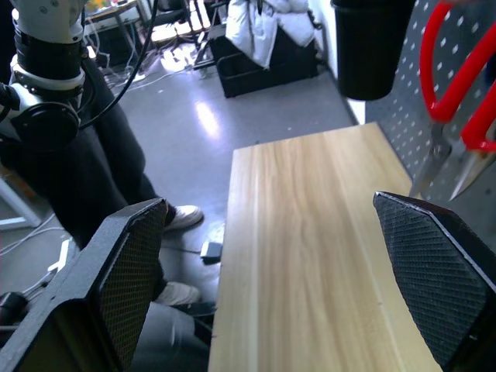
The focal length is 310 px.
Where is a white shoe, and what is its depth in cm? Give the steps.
Position in the image: (178, 294)
Opposite edges: (160, 294), (200, 294)
Apparent span = 200 - 160 = 40 px
Actual span ~ 14.5 cm
Depth = focal length * actual span / apparent span = 310 * 14.5 / 40 = 112.4 cm
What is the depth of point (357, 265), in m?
0.37
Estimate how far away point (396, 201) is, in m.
0.09
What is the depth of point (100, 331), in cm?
6.1
